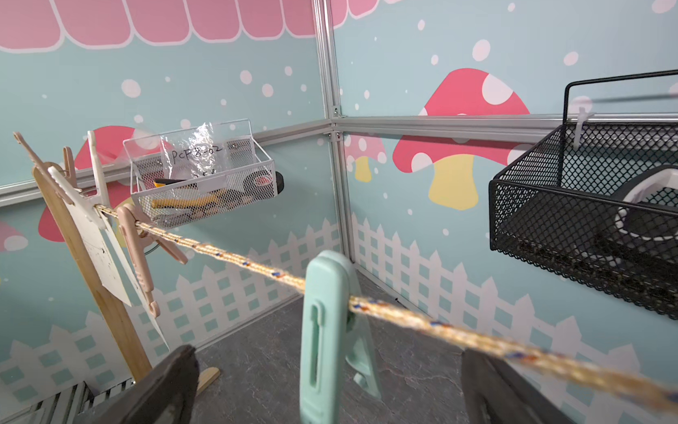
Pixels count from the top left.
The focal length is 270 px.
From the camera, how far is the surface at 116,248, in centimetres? 30.0 centimetres
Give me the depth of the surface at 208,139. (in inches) 21.5 inches
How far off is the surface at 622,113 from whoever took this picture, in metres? 0.315 metres
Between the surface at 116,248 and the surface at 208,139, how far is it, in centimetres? 30.5 centimetres
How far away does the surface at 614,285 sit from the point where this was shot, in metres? 0.236 metres
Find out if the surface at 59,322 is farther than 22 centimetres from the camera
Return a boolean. True
